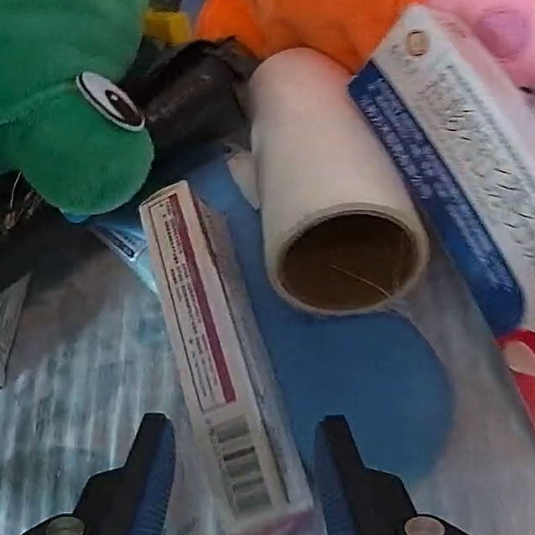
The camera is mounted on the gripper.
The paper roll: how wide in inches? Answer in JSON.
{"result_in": 1.6}
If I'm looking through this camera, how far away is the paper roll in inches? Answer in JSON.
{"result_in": 5.3}
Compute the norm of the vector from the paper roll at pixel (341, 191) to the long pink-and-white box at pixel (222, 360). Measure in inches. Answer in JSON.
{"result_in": 2.1}
